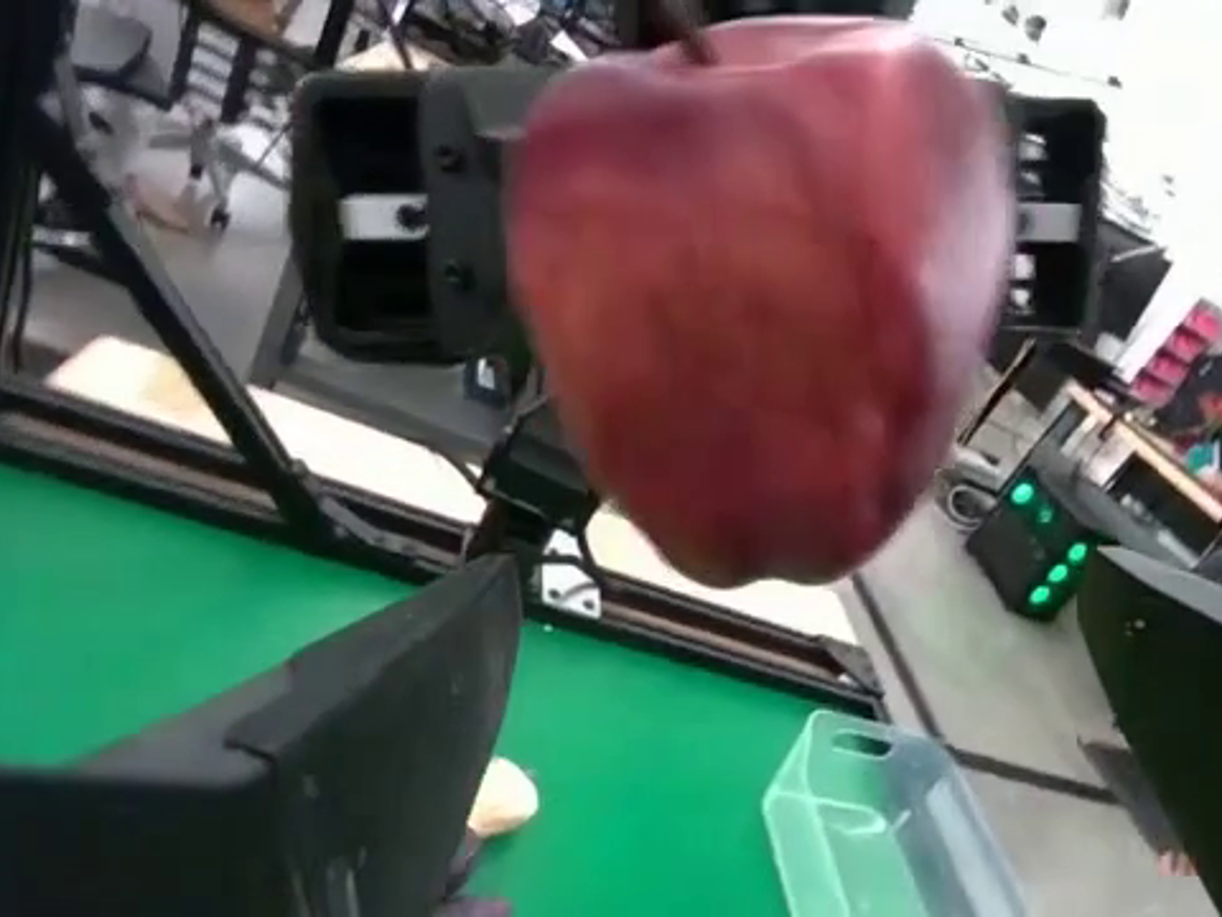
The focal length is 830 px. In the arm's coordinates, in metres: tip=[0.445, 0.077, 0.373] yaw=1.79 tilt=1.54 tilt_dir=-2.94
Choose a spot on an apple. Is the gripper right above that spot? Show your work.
Apple: at (749, 284)
Spot straight below the gripper: below the image
Gap right in the image ~ -0.025 m
Gap up in the image ~ -0.007 m, ignoring height (the point only appears above the landing spot because of the viewpoint)
Image right, in the arm's axes = (cos(yaw), sin(yaw)) = (cos(1.79), sin(1.79)) = (-0.217, 0.976)
Image up, in the arm's axes = (-sin(yaw), cos(yaw)) = (-0.976, -0.217)
Move = gap right * image right + gap up * image up = -0.025 * (-0.217, 0.976) + (-0.007) * (-0.976, -0.217) = (0.012, -0.023) m
Goal = tip + move = (0.445, 0.077) + (0.012, -0.023) = (0.457, 0.054) m
Length of the move = sqrt(0.012**2 + (-0.023)**2) = 0.026 m
Lined up (within 0.02 m)? 0.026 >= 0.02, so no
